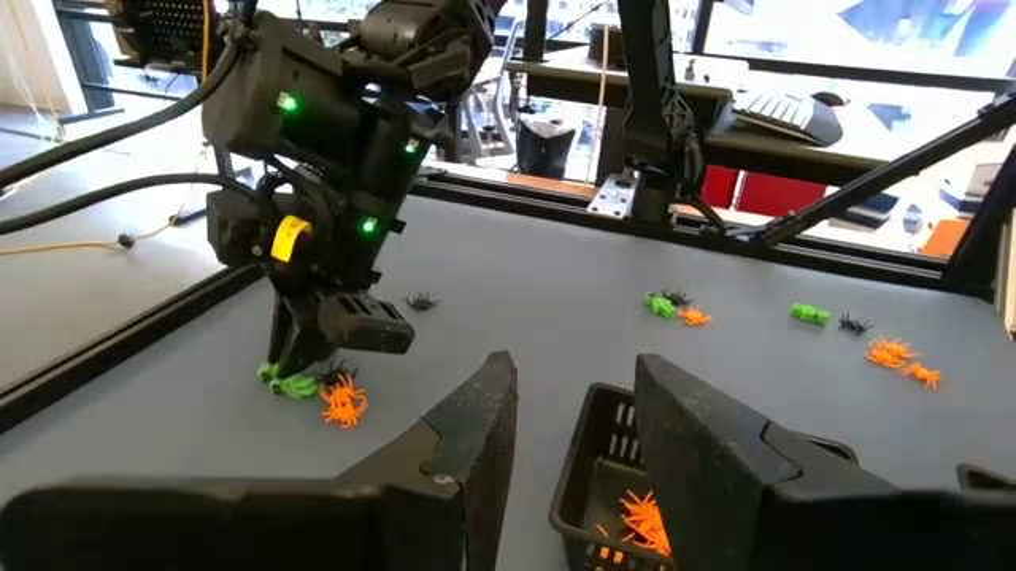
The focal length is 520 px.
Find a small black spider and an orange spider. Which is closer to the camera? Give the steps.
Small black spider: pixel (421, 302), depth ≈ 50.1 cm
Orange spider: pixel (343, 397), depth ≈ 38.0 cm
Compare the depths: 38.0 < 50.1
Answer: orange spider
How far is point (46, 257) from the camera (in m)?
2.20
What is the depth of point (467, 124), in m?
2.50
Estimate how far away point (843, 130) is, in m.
1.05
